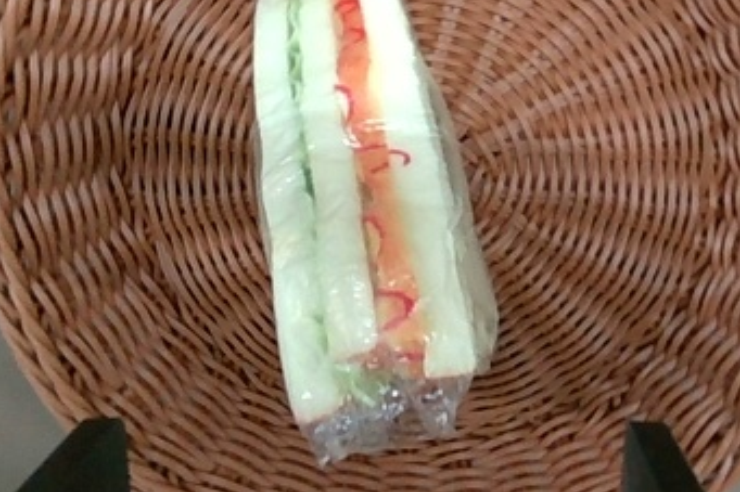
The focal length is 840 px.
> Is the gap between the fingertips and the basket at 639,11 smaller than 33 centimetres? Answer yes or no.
Yes
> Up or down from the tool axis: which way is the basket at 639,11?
Up
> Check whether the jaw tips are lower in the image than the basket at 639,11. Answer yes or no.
Yes
